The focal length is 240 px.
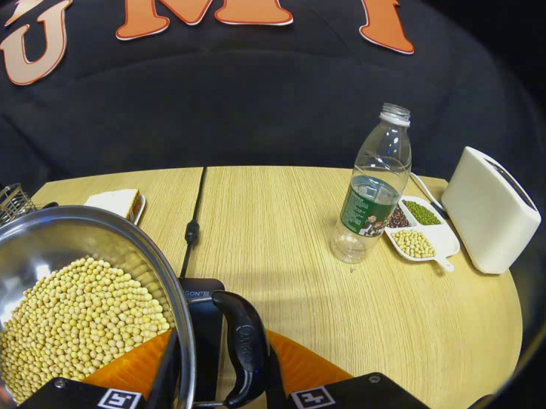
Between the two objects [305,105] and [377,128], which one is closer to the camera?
[377,128]

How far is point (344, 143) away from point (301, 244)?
0.354 m

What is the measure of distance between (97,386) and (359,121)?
0.632 metres

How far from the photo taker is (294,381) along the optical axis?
0.072m

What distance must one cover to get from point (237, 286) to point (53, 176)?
0.638m

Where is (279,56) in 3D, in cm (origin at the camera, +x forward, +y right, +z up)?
(39.9, 3.8, 34.4)

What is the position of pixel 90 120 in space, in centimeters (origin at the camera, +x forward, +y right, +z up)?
(39.5, -39.9, 24.4)

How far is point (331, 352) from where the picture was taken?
7.88 inches

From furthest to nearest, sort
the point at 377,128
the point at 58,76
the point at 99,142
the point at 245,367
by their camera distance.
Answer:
the point at 99,142, the point at 58,76, the point at 377,128, the point at 245,367

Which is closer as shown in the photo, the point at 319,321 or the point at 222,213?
the point at 319,321

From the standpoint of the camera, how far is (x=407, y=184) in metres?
0.511

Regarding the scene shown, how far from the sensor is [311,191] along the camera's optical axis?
452mm

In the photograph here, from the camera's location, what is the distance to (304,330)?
0.224 metres

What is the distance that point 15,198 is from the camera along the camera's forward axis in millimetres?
231

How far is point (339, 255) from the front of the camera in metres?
0.310

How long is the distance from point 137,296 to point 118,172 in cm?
50.6

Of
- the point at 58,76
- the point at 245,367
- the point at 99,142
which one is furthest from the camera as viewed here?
the point at 99,142

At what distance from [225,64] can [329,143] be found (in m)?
0.311

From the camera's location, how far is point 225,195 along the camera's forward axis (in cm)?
42.1

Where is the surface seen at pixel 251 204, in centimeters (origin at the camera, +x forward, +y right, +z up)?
(40.6, -3.6, 0.1)

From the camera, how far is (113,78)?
13.76 inches

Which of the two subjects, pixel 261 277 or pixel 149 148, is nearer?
pixel 261 277

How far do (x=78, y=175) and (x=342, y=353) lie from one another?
2.390 ft
